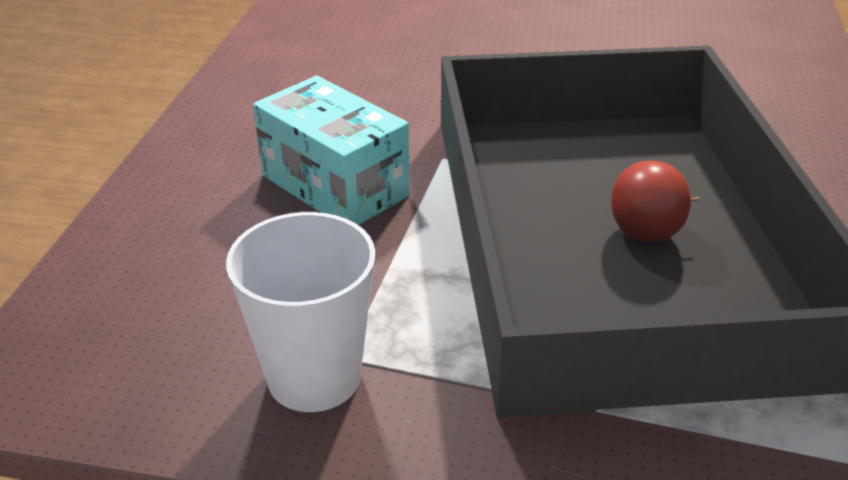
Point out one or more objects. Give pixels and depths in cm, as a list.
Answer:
- box [333,149]: 72.5 cm

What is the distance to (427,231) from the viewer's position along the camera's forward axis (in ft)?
2.49

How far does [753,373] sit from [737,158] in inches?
10.54

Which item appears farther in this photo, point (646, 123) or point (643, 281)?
point (646, 123)

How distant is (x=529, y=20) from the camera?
1093 millimetres

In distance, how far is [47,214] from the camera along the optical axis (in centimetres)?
211.2

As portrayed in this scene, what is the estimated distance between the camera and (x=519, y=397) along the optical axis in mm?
591

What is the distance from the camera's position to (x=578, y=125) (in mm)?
893

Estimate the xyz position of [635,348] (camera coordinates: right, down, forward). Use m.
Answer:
(0.134, 0.069, 0.572)

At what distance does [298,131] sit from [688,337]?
0.36 m

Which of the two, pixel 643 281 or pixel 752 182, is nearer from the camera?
pixel 643 281

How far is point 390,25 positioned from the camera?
1083mm

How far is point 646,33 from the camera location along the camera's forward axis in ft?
3.49

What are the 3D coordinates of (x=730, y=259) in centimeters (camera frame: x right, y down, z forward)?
(24.7, 1.6, 72.8)

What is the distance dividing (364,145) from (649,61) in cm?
31.2

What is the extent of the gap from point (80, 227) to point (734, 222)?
1.821ft

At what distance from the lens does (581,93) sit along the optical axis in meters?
0.88

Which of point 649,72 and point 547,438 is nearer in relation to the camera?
point 547,438
